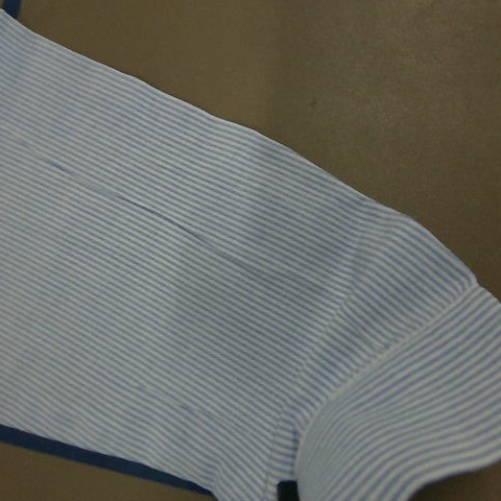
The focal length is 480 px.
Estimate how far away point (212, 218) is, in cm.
21.1
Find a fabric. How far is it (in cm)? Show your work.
Location: (164, 294)
Endpoints: (135, 461), (284, 147)
Apparent span = sqrt((284 - 135)**2 + (461 - 147)**2) = 348 px
Real span ~ 14.8 cm
Depth = focal length * real span / apparent span = 480 * 14.8 / 348 = 20.4 cm
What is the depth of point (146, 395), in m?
0.20
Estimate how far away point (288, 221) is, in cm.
20.6
